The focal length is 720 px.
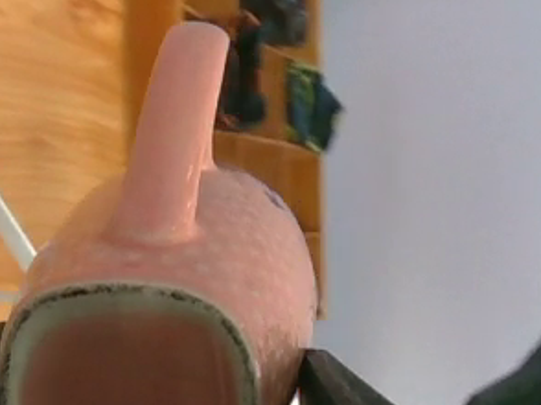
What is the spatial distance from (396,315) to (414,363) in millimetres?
58

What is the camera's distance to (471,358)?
32.70 inches

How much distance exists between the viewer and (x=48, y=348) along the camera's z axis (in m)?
0.108

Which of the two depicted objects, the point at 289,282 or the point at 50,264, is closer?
the point at 50,264

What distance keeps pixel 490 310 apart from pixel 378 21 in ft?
1.153

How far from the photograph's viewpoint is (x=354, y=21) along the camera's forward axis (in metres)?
0.891

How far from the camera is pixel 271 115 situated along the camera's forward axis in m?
0.672

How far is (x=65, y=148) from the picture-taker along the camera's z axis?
491 millimetres

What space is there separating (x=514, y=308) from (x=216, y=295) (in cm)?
74.6

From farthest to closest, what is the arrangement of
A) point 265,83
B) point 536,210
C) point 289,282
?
point 536,210
point 265,83
point 289,282

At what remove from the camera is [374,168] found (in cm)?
87.4

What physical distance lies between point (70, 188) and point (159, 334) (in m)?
0.405

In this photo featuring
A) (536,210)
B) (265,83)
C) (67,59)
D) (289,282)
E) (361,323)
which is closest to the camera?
(289,282)

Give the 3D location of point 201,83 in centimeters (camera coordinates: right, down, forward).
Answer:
(-1.3, -2.2, 13.4)

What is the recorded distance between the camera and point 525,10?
80.7cm

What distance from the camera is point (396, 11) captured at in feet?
2.848

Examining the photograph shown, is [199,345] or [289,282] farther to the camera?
[289,282]

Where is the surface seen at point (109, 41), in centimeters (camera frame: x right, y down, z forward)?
(-12.2, -12.1, 54.1)

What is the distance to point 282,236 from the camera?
0.147 m

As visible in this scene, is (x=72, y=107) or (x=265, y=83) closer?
(x=72, y=107)

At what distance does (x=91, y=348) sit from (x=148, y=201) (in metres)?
0.026

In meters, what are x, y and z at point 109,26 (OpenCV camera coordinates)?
(-0.122, -0.132, 0.542)
